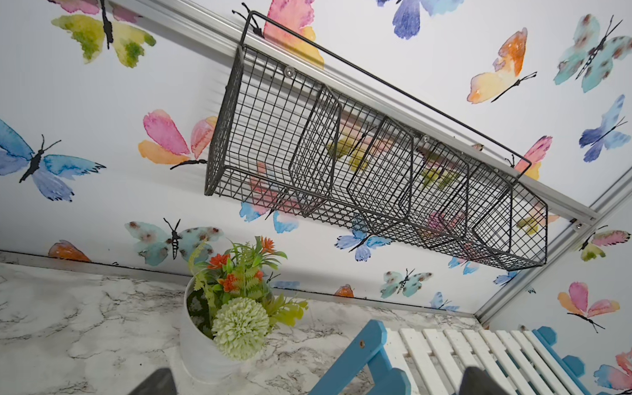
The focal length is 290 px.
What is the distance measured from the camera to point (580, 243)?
0.773 meters

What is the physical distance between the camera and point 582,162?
654 mm

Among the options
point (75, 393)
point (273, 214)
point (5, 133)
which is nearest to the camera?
point (75, 393)

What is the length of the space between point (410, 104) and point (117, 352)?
1.790 feet

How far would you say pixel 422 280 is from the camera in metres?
0.760

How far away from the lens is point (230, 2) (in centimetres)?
34.7

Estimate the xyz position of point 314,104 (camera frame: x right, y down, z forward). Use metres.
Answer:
(-0.002, -0.120, 0.414)

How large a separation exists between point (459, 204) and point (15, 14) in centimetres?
70.5

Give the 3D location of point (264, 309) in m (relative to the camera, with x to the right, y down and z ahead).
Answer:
(-0.069, 0.140, 0.384)

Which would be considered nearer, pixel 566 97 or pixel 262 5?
pixel 262 5

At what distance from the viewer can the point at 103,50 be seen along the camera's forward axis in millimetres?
344

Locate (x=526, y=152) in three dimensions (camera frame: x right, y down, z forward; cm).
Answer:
(42.1, -8.3, 59.8)

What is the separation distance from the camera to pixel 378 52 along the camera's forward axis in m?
0.421

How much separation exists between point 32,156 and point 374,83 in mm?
475

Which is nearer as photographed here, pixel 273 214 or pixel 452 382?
pixel 452 382

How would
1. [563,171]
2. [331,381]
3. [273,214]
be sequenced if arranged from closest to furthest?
[331,381]
[273,214]
[563,171]

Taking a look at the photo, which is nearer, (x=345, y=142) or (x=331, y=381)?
(x=331, y=381)

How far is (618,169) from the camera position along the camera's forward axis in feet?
2.295

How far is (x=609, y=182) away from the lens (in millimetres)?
716

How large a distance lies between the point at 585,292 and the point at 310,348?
726 millimetres

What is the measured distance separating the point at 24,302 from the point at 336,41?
53.3 centimetres

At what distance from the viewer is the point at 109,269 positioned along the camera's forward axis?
48.1cm

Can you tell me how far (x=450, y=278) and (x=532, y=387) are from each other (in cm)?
48.7
